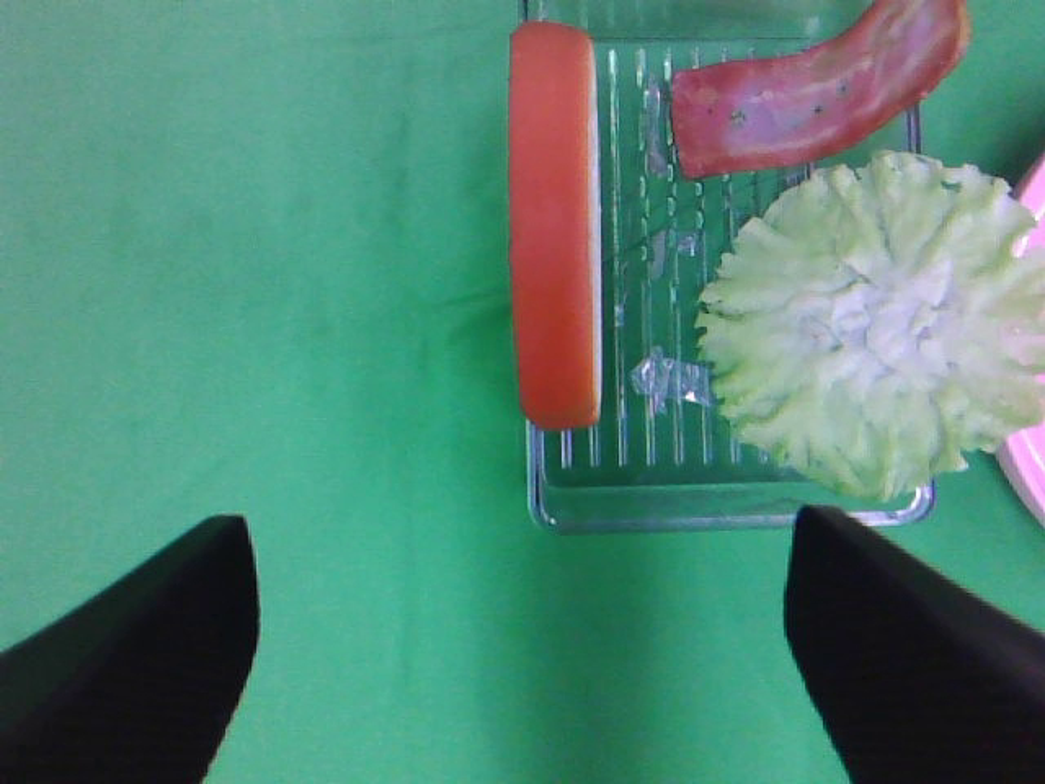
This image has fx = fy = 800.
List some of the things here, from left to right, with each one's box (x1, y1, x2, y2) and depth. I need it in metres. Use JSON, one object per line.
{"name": "red sausage", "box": [509, 21, 601, 430], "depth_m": 0.176}
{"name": "red sausage", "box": [671, 0, 970, 178], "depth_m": 0.309}
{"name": "green lettuce", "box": [697, 152, 1045, 500], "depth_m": 0.275}
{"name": "pink plate", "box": [998, 155, 1045, 524], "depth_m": 0.293}

